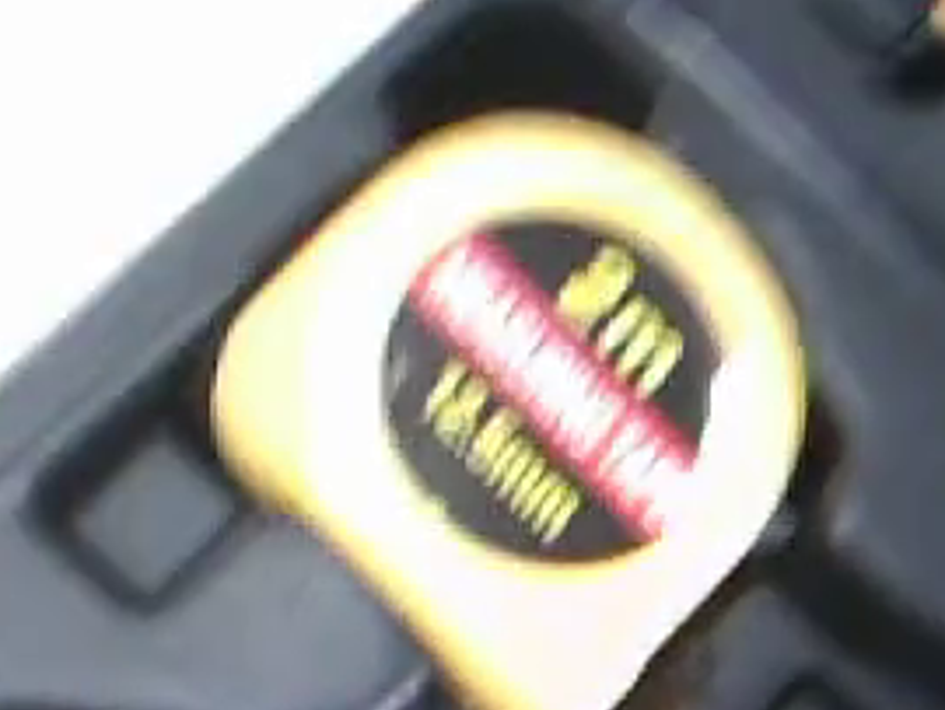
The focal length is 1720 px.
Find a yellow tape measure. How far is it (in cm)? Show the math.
Position in the image: (516, 382)
Edge pixels: (346, 202), (717, 583)
Size in pixels = √((717 - 346)² + (583 - 202)²) = 532 px
True size ≈ 5.8 cm
Distance = focal length · true size / size in pixels = 1720 · 5.8 / 532 = 18.8 cm
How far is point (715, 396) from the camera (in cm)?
19.5
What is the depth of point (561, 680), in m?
0.19
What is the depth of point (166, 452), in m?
0.19
